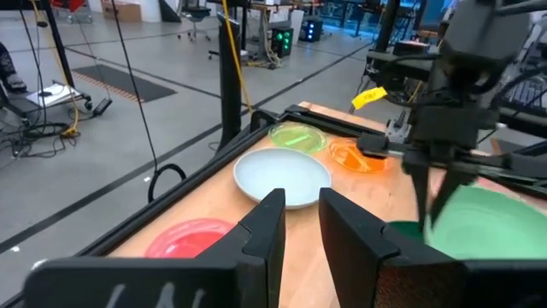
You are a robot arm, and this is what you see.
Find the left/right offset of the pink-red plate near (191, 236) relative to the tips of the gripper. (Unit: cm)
left by 14.3 centimeters
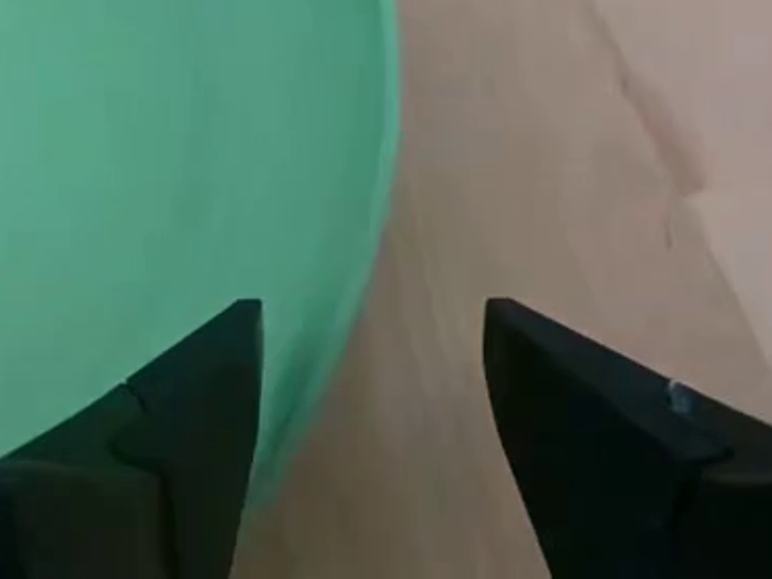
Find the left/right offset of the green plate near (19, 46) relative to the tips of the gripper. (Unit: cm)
left by 8.3 centimeters
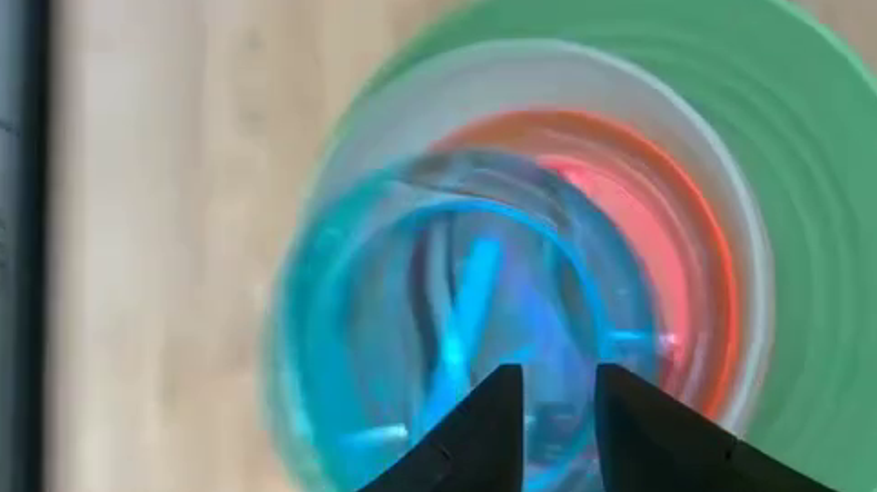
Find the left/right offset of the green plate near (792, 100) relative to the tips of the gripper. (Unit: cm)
right by 9.3 centimeters
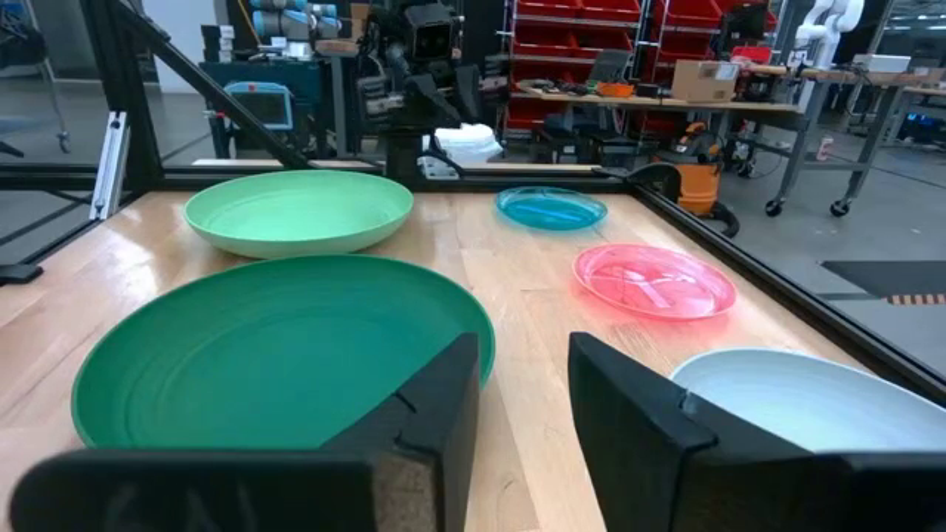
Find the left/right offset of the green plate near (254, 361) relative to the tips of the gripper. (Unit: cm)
left by 16.8 centimeters
